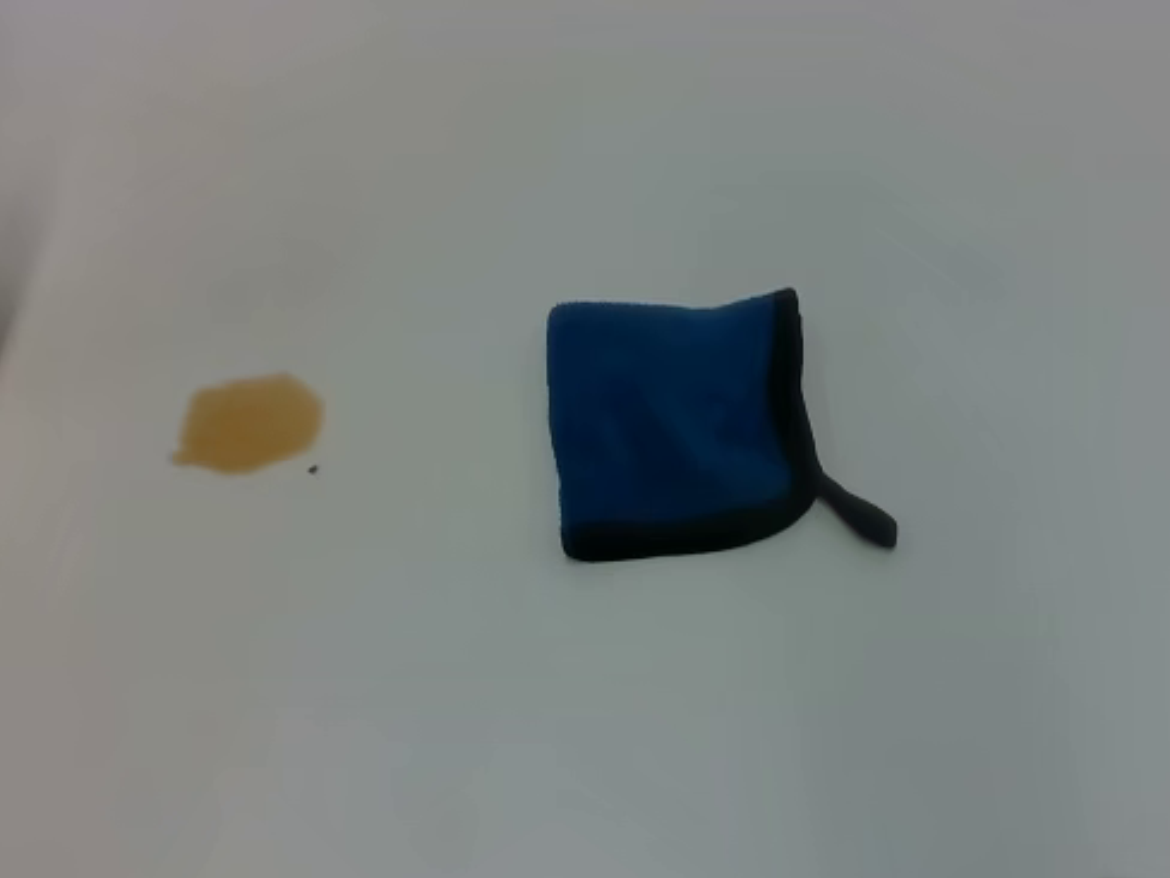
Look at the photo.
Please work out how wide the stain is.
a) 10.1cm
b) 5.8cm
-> b
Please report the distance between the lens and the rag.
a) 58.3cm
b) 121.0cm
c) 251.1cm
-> a
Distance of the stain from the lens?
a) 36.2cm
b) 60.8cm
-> b
